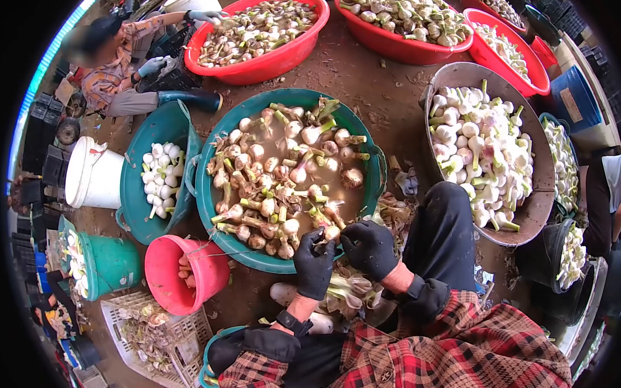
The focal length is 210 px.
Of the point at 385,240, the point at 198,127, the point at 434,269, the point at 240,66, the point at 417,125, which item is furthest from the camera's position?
the point at 198,127

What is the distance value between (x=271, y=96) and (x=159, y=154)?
0.573 meters

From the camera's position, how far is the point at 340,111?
57.8 centimetres

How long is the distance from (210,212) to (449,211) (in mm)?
645

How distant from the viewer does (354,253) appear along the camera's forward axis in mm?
328

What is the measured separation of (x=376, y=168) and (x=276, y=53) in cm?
54.1

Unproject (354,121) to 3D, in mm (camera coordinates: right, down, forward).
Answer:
(122, -205, 553)

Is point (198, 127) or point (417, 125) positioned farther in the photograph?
point (198, 127)

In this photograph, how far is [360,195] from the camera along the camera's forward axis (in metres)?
0.568

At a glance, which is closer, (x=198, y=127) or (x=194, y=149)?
(x=194, y=149)

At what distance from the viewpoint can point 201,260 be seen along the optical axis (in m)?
0.528

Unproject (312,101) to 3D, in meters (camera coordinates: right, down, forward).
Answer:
(0.002, -0.282, 0.587)

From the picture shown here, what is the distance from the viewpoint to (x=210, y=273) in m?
0.561

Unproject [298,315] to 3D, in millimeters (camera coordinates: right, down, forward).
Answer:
(-22, 198, 300)

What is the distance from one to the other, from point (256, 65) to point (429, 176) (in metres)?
0.756

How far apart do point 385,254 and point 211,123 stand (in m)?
0.860

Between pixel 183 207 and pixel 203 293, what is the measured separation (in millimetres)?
297

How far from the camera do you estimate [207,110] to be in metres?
0.799

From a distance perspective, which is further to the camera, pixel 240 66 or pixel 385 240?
pixel 240 66

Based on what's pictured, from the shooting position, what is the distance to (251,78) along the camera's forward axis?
75.4 centimetres

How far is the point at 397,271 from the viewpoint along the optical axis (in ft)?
1.011

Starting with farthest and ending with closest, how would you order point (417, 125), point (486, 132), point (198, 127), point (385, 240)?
point (198, 127), point (417, 125), point (486, 132), point (385, 240)

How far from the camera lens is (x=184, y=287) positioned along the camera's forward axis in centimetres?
61.8
